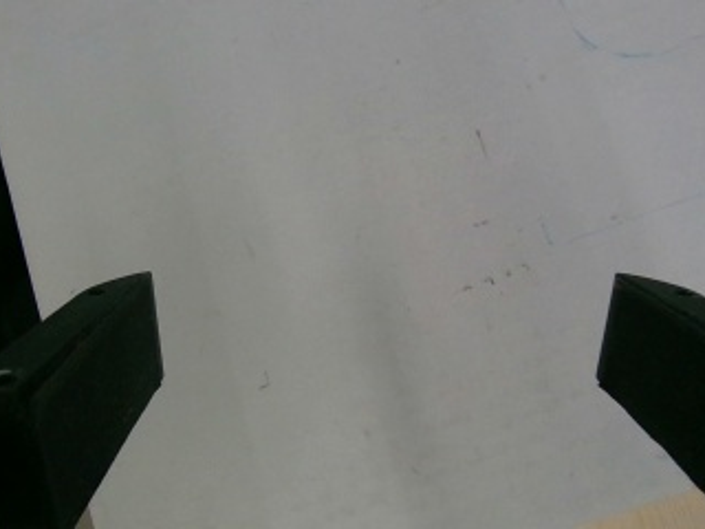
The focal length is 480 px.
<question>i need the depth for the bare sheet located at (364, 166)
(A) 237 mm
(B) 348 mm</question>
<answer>A</answer>
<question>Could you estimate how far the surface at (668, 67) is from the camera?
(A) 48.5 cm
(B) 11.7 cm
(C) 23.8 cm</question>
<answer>C</answer>
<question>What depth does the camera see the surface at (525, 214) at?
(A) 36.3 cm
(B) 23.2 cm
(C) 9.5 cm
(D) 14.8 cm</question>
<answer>B</answer>
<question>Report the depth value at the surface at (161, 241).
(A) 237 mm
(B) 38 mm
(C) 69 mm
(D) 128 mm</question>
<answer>A</answer>
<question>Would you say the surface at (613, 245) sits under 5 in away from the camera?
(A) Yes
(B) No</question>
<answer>B</answer>
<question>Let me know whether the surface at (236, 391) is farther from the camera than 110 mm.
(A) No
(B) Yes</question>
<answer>B</answer>
